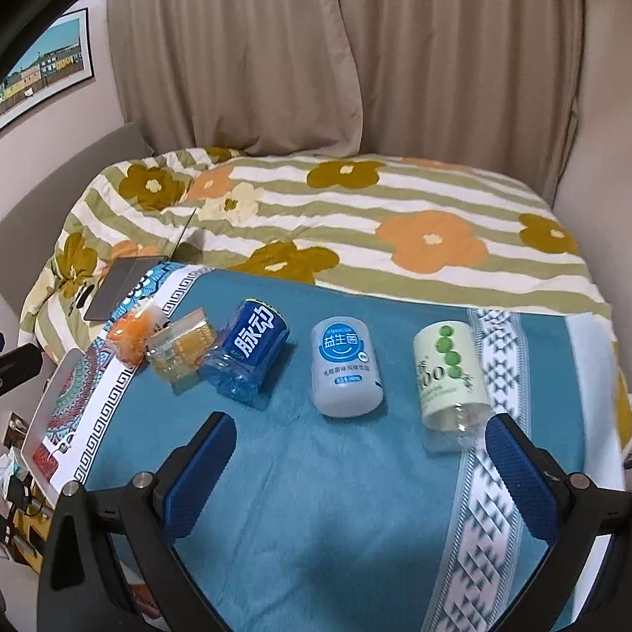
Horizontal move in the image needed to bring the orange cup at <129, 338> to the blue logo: right.
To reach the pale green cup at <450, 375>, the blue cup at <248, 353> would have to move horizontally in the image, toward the right.
